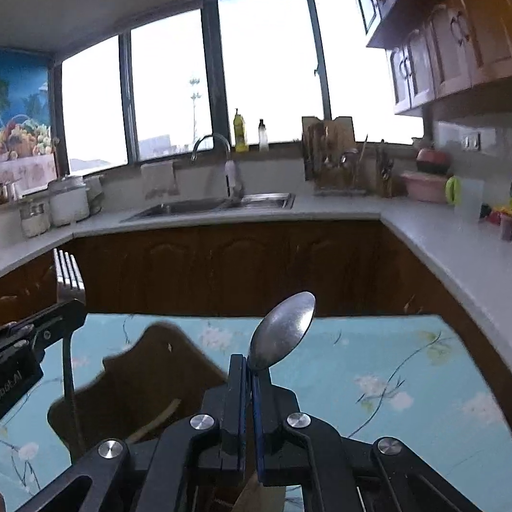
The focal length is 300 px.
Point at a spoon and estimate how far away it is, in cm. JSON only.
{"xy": [282, 331], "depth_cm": 11.2}
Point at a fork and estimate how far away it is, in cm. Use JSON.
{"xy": [69, 274], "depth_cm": 17.3}
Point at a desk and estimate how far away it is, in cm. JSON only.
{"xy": [407, 389], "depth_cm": 30.2}
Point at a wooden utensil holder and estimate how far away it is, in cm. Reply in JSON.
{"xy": [161, 389], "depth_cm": 17.6}
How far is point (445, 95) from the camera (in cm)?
71.3
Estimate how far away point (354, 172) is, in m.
1.307
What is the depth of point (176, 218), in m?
1.197
